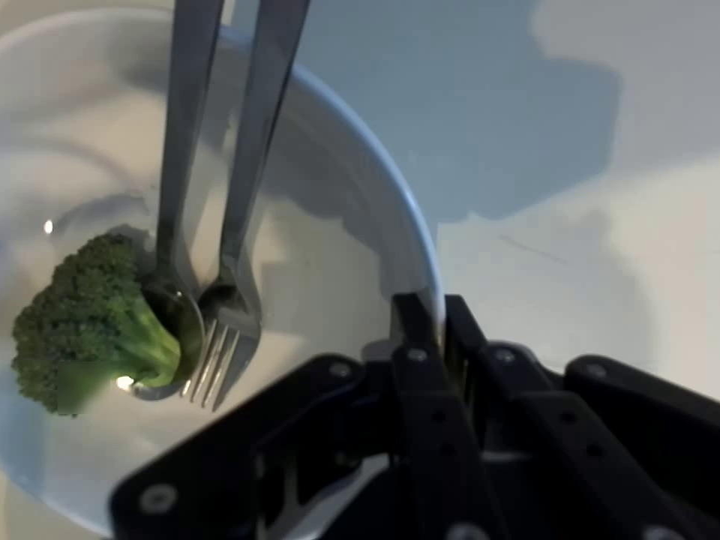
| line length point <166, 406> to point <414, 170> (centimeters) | 14.4 |
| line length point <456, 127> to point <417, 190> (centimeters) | 2.6 |
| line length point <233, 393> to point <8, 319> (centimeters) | 9.2 |
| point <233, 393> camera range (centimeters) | 23.0 |
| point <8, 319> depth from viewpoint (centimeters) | 20.7 |
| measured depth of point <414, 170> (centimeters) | 19.9 |
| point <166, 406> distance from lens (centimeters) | 23.4 |
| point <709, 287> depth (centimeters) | 20.1 |
